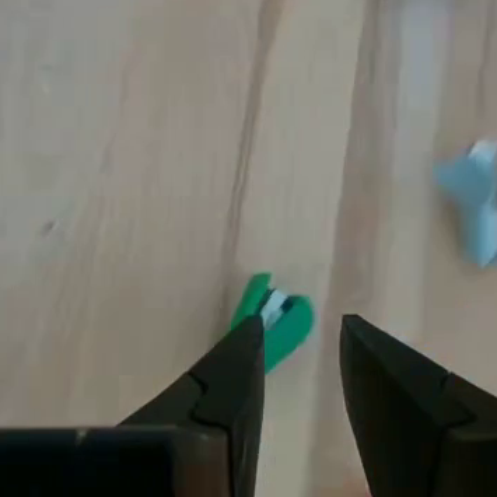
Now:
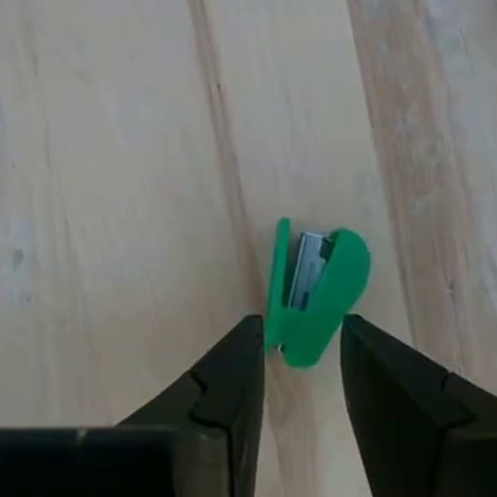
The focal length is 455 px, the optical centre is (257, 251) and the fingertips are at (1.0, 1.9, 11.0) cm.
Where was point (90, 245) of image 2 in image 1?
[110, 241]
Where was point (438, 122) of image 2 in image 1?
[377, 250]
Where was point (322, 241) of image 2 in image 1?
[285, 299]
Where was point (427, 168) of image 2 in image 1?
[363, 275]
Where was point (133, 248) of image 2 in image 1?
[143, 255]
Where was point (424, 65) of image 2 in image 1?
[379, 209]
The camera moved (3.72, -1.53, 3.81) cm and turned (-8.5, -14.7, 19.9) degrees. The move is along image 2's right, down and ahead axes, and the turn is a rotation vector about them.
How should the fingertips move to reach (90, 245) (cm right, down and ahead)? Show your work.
In image 1: (110, 241)
Lens distortion: small
Corrected for the turn = (110, 241) rotated by (8.5, 14.7, -19.9) degrees = (223, 205)
Parallax in x = 223 − 90 = 133 px
Pixels from centre = 223 − 257 = -34 px
Depth = (focal length × move right − pixels from centre × move ahead) ÷ parallax = (455 × 3.72 − (-34) × 3.81) ÷ 133 = (1692.6 − (-129.54)) ÷ 133 = 1822.14 ÷ 133 = 13.7 cm
Right of the camera = (x − centre x) × depth ÷ focal length = (90 − 257) × 13.7 ÷ 455 = -5.0 cm
Down from the camera = (y − centre y) × depth ÷ focal length = (245 − 251) × 13.7 ÷ 455 = -0.2 cm
From the fingertips = (right, down, depth) − fingertips = (-5.0, -0.2, 13.7) − (1.0, 1.9, 11.0) = (-6.0, -2.1, 2.7) cm
Between the fingers? no
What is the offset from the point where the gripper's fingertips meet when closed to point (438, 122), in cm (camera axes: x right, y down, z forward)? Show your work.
In image 1: (377, 250)
Lens distortion: small
Corrected for the turn = (377, 250) rotated by (8.5, 14.7, -19.9) degrees = (494, 111)
Parallax in x = 494 − 438 = 56 px
Pixels from centre = 494 − 257 = 237 px
Depth = (focal length × move right − pixels from centre × move ahead) ÷ parallax = (455 × 3.72 − 237 × 3.81) ÷ 56 = (1692.6 − 902.97) ÷ 56 = 789.63 ÷ 56 = 14.1 cm
Right of the camera = (x − centre x) × depth ÷ focal length = (438 − 257) × 14.1 ÷ 455 = 5.6 cm
Down from the camera = (y − centre y) × depth ÷ focal length = (122 − 251) × 14.1 ÷ 455 = -4.0 cm
From the fingertips = (right, down, depth) − fingertips = (5.6, -4.0, 14.1) − (1.0, 1.9, 11.0) = (4.6, -5.9, 3.1) cm
Between the fingers? no
